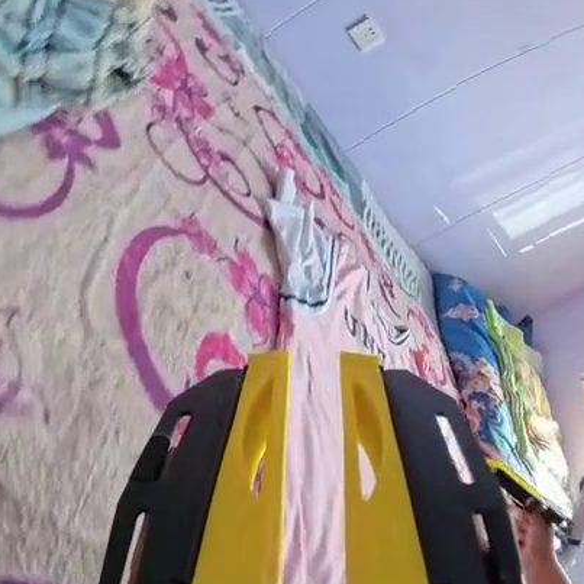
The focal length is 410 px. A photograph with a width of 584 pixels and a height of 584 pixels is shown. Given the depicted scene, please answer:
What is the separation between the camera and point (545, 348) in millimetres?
1761

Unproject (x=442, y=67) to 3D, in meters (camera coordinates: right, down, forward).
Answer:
(0.534, -0.847, 1.337)

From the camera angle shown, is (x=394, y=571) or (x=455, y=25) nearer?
(x=394, y=571)

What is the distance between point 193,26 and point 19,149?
2.140ft

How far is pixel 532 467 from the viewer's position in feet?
3.299

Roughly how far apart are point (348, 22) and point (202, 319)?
1.403m

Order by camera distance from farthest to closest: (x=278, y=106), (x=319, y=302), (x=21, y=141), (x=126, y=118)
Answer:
1. (x=278, y=106)
2. (x=319, y=302)
3. (x=126, y=118)
4. (x=21, y=141)

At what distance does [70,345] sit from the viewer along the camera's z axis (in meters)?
0.205

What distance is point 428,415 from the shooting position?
0.301 feet

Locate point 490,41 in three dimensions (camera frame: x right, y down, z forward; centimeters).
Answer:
(69.7, -94.8, 125.0)

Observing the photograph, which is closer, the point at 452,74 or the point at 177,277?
the point at 177,277

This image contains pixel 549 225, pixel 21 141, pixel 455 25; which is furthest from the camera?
pixel 549 225

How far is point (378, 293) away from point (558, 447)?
3.110 ft

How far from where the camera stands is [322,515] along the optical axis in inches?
12.66

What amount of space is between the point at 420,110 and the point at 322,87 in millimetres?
379

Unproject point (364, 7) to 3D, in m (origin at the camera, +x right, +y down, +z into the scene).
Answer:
(0.232, -1.011, 1.250)

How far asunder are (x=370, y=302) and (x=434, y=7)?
1.173 metres

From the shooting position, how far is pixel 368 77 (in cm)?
139.4

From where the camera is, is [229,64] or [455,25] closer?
[229,64]

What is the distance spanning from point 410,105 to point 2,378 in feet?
5.212

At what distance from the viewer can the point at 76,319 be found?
0.710 ft

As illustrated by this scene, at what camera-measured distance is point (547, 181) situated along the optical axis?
1.537 m

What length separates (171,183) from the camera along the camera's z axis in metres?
0.397
